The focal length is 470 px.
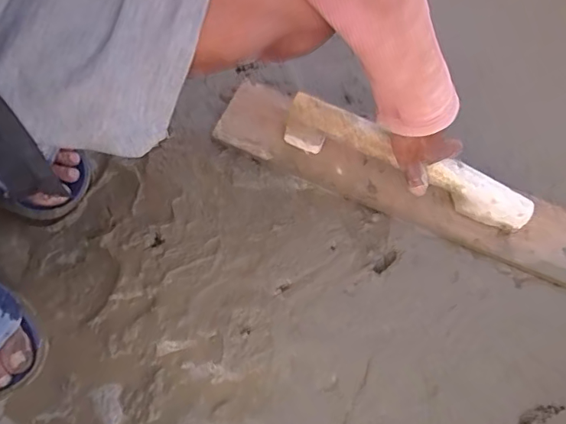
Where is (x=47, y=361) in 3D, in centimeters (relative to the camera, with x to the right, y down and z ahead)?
(-25.5, 16.3, 50.0)

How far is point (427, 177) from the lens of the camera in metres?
0.55

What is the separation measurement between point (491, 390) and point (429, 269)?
0.489 feet

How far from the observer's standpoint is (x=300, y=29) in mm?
406

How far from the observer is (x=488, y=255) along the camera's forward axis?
57.1 cm

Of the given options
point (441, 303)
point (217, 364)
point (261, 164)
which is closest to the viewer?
point (217, 364)

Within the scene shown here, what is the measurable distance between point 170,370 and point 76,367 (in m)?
0.10

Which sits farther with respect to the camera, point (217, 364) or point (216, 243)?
point (216, 243)

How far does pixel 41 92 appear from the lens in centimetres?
39.4

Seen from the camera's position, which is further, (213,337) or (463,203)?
(463,203)

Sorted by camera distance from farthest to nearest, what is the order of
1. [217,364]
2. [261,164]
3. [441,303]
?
[261,164] → [441,303] → [217,364]

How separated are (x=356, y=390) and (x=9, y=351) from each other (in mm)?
367

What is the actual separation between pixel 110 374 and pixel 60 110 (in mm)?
276

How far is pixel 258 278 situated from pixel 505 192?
12.00 inches

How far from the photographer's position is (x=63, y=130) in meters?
0.43

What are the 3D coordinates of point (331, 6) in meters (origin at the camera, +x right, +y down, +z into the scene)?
(0.038, -0.162, 0.386)

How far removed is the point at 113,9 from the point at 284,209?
0.962 feet

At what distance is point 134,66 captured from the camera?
1.306 ft

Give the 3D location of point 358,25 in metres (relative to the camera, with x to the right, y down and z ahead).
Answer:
(0.060, -0.150, 0.392)

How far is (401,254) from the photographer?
1.875 feet

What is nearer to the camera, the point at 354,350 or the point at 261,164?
the point at 354,350

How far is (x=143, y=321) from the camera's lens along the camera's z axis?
0.52 meters

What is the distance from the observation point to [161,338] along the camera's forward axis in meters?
0.51
